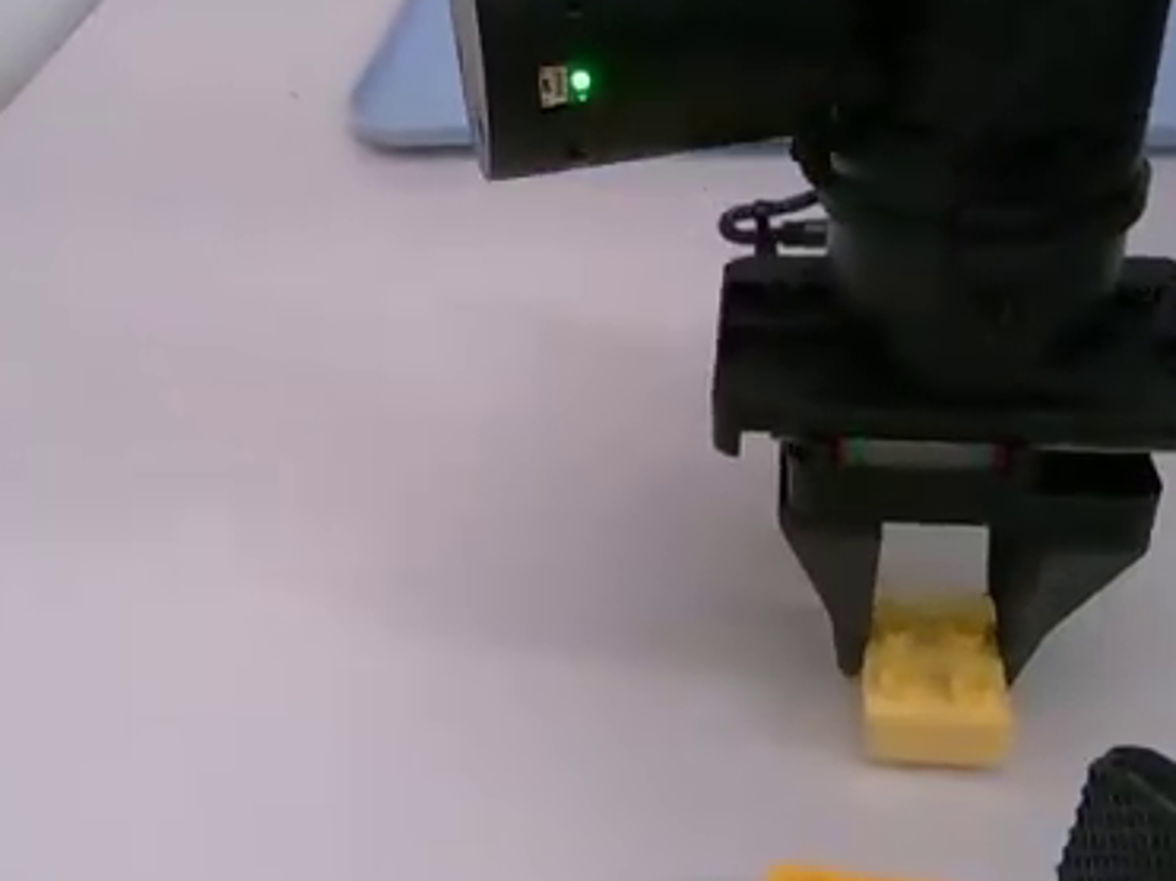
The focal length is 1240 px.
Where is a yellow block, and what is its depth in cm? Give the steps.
Position in the image: (933, 679)
Edge pixels: (938, 603), (938, 765)
Apparent size = 765 - 603 = 162 px
True size: about 3.9 cm
Distance = focal length * true size / apparent size = 1240 * 3.9 / 162 = 29.9 cm
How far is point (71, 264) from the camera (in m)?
0.526
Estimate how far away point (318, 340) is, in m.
0.463
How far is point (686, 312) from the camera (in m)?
0.444
